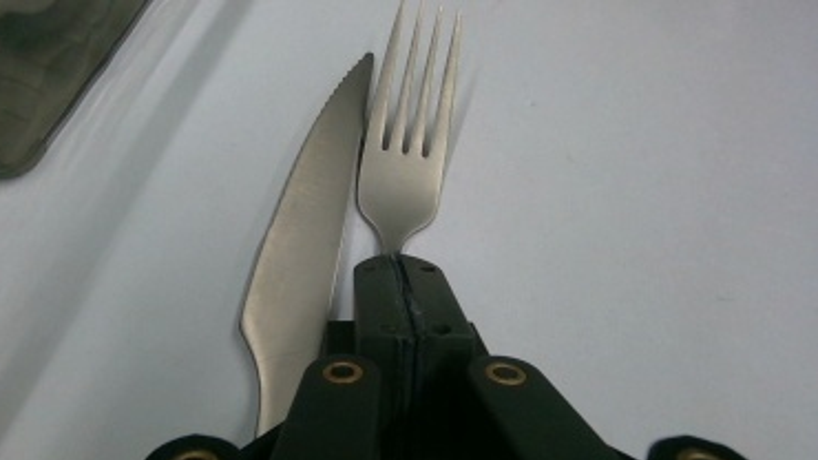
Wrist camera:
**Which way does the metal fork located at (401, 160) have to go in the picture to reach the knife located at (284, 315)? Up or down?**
down

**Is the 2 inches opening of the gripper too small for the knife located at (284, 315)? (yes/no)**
no

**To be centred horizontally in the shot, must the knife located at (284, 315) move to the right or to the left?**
right

